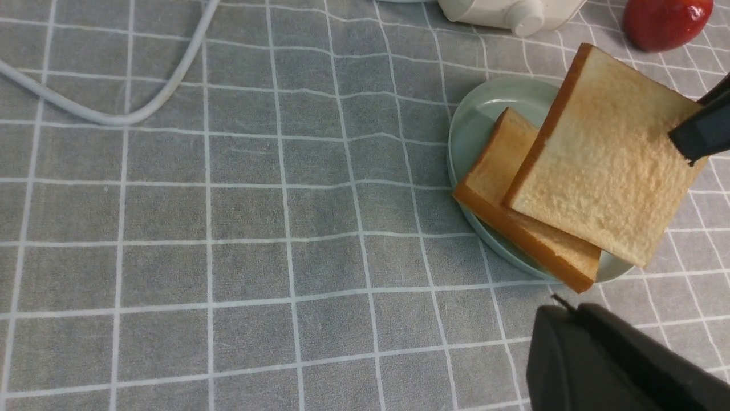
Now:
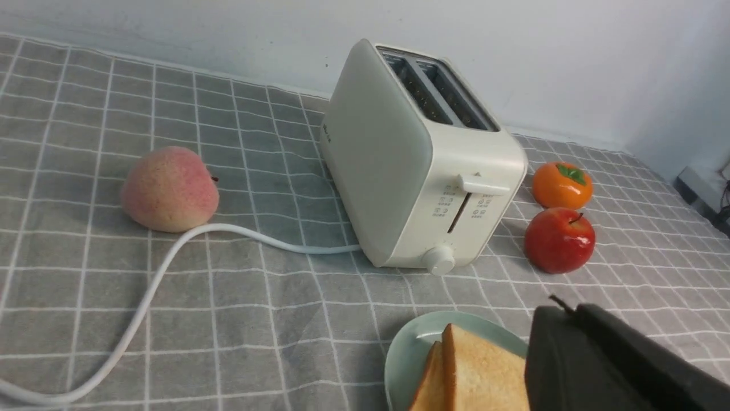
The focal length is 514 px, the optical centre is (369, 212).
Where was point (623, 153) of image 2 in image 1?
out of view
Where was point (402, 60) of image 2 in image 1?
out of view
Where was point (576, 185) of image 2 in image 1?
out of view
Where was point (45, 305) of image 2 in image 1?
[95, 24]
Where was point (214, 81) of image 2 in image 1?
out of view
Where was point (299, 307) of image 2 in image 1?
[362, 57]
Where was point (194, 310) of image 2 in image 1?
[251, 48]
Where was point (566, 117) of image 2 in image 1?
out of view
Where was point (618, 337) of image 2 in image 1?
on the gripper
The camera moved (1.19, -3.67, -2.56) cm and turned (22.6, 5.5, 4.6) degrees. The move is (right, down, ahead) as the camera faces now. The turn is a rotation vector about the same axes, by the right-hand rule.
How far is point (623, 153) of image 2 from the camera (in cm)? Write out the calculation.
Match in image 1: out of view, so can't triangulate
Depth by eye ≈ 110.1 cm
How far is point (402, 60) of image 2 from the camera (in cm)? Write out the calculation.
Match in image 1: out of view, so can't triangulate
Depth by eye ≈ 54.5 cm
